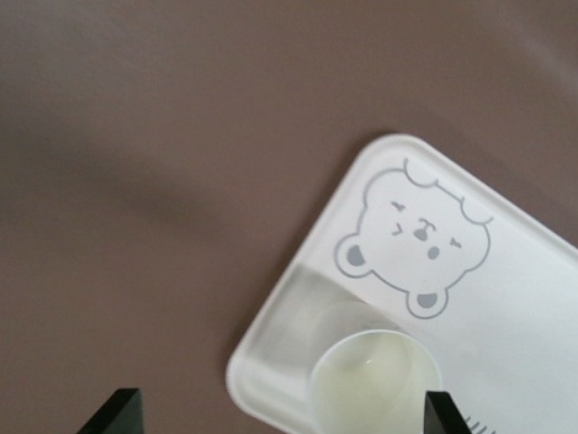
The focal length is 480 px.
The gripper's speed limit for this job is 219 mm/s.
Along the viewing direction, how far away is the cup at x=375, y=388, in meters? Round it.
Answer:
0.33 meters
Can you tell how far pixel x=324, y=24 is from the camera, in meters? Round it.
Answer:
0.31 meters
Estimate how far pixel x=321, y=170 lies from the cup at x=375, y=388 in the physical scene. In meters, please. Round it.
Answer:
0.16 meters
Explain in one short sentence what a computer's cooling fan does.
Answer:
It moves air through the computer to carry heat away from its parts.
Are the camera and pixel x=212, y=123 separated by more than 0.1 meters?
Answer:
yep
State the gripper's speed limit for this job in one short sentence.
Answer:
The gripper's speed limit is 219 mm/s.
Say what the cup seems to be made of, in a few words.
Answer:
Translucent plastic, it seems.
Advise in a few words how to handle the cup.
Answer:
Grip gently and keep it upright.
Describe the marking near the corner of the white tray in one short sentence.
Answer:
It is a grey line drawing of a cartoon bear's face, shown upside down.
